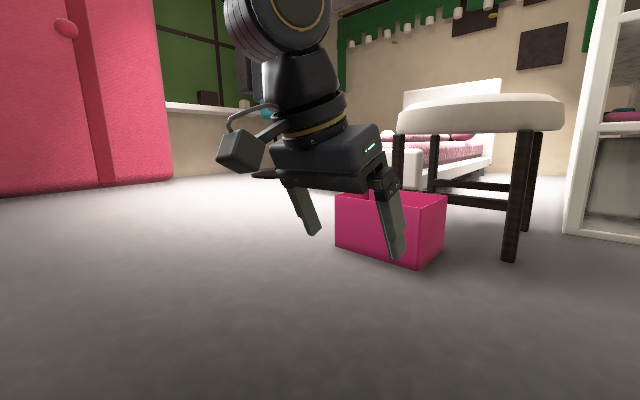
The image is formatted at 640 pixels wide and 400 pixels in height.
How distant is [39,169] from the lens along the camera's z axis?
2.36m

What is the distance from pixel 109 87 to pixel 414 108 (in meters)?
2.98

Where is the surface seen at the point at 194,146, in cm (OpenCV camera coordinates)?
(-174.0, -74.2, 375.1)

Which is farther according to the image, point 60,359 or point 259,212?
point 259,212

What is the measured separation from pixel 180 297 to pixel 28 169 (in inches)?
104.04

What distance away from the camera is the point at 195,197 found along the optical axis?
2.23 m

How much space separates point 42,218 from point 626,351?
2576mm

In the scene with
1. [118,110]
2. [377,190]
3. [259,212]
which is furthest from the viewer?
[118,110]

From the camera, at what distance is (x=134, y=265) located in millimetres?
987

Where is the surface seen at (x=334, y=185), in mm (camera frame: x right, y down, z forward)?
(13, -13, 247)

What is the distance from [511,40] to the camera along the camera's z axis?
10.787 ft

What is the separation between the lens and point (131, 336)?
0.62 meters

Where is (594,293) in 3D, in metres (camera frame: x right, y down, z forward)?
(0.775, 0.264, 0.764)

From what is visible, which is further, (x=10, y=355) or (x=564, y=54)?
(x=564, y=54)

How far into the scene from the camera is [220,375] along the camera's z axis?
51.3 centimetres

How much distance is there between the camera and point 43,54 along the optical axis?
2.29m

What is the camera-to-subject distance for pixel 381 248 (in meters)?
0.98

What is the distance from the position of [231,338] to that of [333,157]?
55.9 centimetres

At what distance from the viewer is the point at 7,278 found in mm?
904

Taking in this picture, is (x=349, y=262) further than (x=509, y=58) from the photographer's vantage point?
No

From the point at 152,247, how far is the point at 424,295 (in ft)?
3.57

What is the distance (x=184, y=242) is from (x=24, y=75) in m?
2.41

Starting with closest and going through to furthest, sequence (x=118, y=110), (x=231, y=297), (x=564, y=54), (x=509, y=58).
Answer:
(x=231, y=297) → (x=118, y=110) → (x=564, y=54) → (x=509, y=58)
